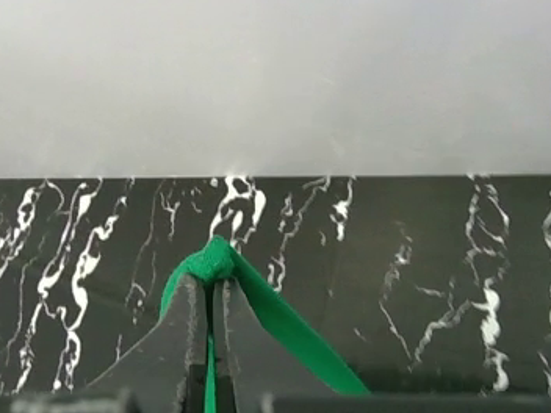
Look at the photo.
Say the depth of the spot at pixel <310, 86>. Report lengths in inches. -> 12.7
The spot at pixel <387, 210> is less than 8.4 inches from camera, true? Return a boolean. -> False
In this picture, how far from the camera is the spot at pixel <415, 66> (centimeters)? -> 28.9
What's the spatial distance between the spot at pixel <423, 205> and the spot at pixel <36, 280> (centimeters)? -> 33.1
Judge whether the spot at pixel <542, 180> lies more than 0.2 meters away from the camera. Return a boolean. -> True
